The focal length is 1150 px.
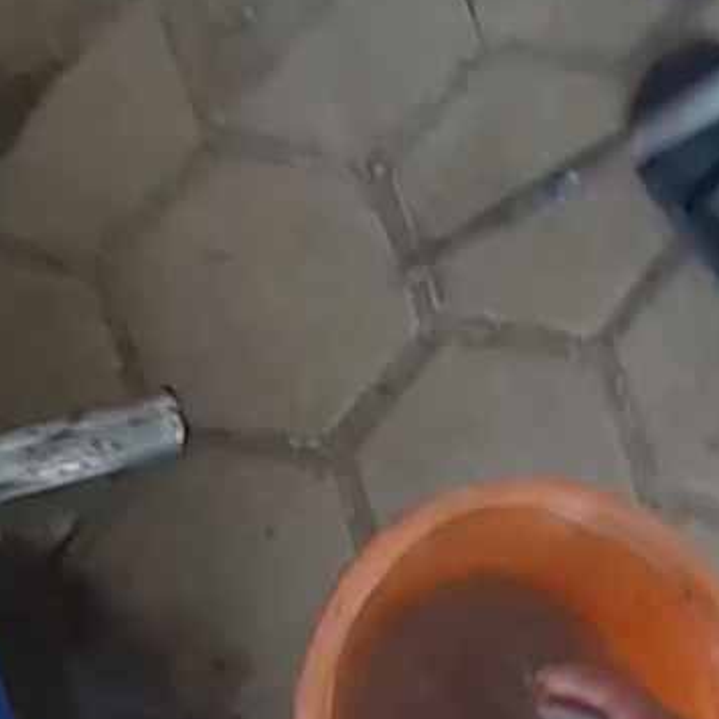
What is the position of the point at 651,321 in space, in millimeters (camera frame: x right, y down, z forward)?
(212, -28, 819)

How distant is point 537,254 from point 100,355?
30.8 centimetres

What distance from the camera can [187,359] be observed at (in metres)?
0.781

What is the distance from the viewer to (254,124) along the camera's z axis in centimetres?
80.9

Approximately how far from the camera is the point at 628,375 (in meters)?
0.817

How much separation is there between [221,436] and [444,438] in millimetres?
155

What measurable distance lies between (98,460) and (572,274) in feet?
1.275

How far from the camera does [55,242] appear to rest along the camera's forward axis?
31.34 inches

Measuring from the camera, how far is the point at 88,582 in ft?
2.554

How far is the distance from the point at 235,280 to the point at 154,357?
7.5 cm

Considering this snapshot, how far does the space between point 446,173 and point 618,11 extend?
183 millimetres

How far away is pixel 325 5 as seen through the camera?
822 mm

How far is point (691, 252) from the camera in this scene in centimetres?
81.1

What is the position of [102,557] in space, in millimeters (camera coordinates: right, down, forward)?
(-171, 133, 781)

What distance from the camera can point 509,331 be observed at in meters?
0.809

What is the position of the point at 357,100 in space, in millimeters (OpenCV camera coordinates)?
(-1, -183, 811)

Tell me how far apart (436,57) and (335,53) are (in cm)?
7.2

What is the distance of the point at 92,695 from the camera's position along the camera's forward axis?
77.4 centimetres
